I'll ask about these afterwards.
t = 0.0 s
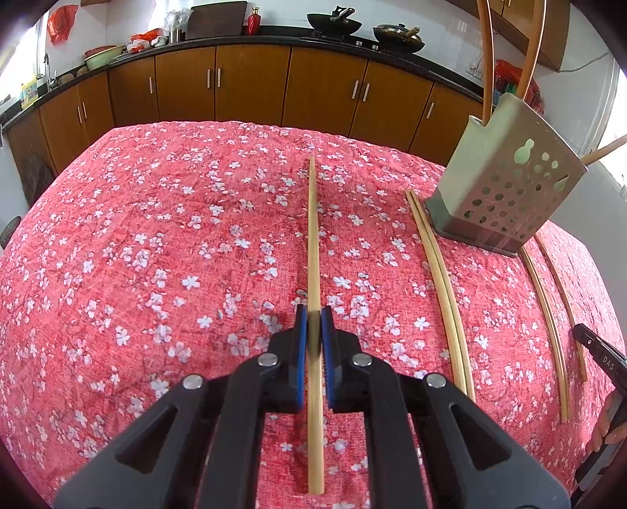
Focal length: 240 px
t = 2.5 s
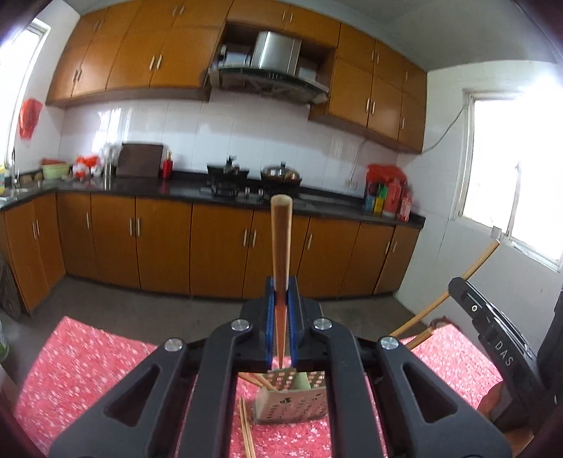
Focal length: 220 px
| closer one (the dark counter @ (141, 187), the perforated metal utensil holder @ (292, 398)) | The perforated metal utensil holder |
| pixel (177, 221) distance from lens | 1210 mm |
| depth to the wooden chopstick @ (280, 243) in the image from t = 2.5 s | 89 mm |
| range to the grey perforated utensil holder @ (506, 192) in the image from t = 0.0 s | 150 mm |
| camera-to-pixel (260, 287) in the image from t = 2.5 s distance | 1501 mm |
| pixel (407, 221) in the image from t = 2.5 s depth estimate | 1723 mm |
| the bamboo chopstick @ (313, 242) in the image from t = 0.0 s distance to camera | 156 mm |
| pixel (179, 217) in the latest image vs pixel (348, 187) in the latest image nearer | Pixel (179, 217) in the latest image |
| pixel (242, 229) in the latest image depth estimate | 1327 mm |
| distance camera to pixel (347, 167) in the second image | 1966 mm |
